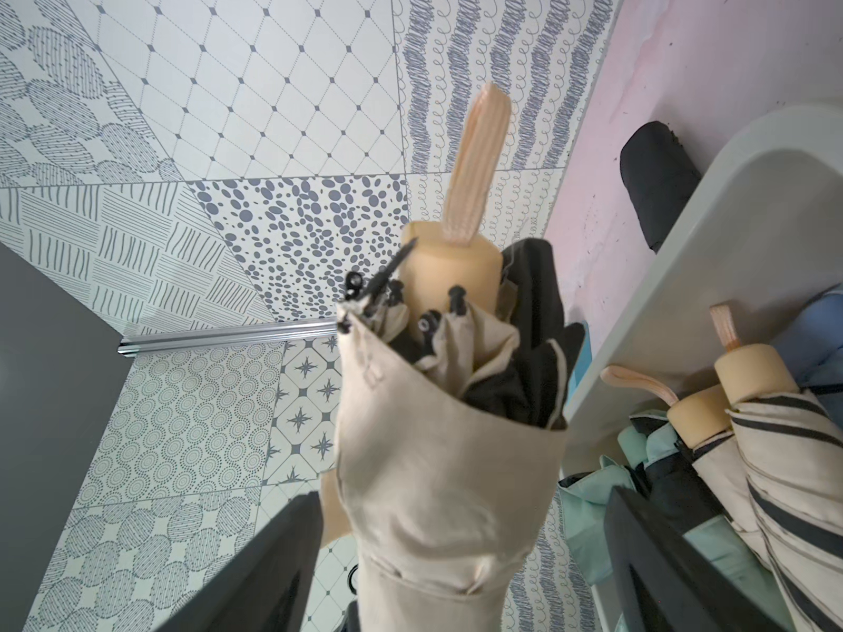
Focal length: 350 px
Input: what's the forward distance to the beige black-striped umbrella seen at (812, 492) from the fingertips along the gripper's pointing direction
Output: 0.030 meters
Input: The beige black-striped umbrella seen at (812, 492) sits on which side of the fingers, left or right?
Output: right
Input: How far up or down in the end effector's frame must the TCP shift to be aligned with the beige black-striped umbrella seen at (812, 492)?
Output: 0.031 meters down
